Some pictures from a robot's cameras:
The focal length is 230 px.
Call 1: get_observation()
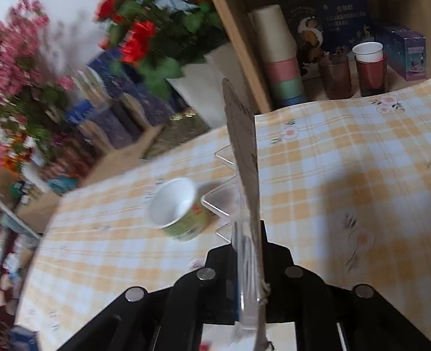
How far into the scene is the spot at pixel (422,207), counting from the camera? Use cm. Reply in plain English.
The camera is separated from the spot at pixel (422,207) by 17.8 centimetres.
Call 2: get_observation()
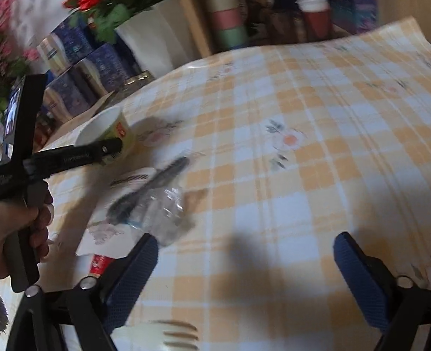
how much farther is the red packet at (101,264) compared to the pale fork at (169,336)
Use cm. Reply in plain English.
From the viewpoint, the red packet at (101,264) is farther than the pale fork at (169,336) by approximately 5.2 centimetres.
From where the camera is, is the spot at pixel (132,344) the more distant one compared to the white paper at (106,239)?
no
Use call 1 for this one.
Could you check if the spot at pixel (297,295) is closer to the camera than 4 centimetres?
no
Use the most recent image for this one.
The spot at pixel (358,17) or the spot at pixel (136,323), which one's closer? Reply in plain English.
Comparing the spot at pixel (136,323) with the spot at pixel (358,17), the nearer to the camera is the spot at pixel (136,323).
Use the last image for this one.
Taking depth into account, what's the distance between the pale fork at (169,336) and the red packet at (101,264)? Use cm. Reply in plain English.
The segment joining the pale fork at (169,336) and the red packet at (101,264) has a length of 9.4 centimetres.
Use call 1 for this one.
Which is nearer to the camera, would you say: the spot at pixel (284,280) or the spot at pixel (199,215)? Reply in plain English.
The nearer to the camera, of the spot at pixel (284,280) and the spot at pixel (199,215), is the spot at pixel (284,280).
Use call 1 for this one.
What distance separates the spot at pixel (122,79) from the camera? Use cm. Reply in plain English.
Looking through the camera, the spot at pixel (122,79) is about 63.1 centimetres away.
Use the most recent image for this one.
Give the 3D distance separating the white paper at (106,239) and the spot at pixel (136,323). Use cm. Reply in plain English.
Between the white paper at (106,239) and the spot at pixel (136,323), the distance is 7.7 centimetres.
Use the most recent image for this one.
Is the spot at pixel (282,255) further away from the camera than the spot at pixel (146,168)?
no
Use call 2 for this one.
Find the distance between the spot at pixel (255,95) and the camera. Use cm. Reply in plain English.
The spot at pixel (255,95) has a depth from the camera of 28.2 centimetres.
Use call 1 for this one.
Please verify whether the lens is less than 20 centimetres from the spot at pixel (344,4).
no
